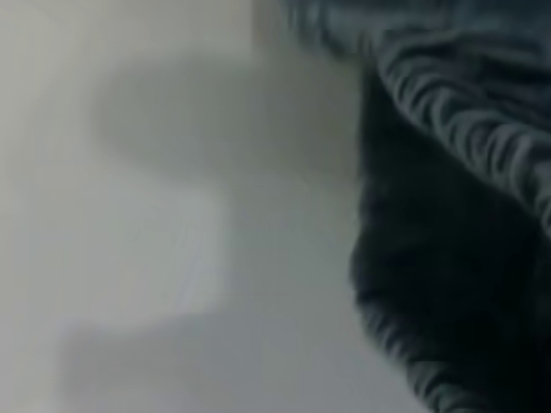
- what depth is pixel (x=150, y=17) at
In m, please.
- I'd say 0.239 m.
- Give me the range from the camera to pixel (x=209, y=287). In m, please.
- Depth: 0.241 m.
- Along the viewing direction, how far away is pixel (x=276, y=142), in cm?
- That's 24.1 cm.
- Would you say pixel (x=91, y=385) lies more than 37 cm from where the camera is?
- no
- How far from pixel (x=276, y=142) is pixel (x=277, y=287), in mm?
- That's roughly 39 mm.
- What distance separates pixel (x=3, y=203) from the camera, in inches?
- The depth is 9.4 in.
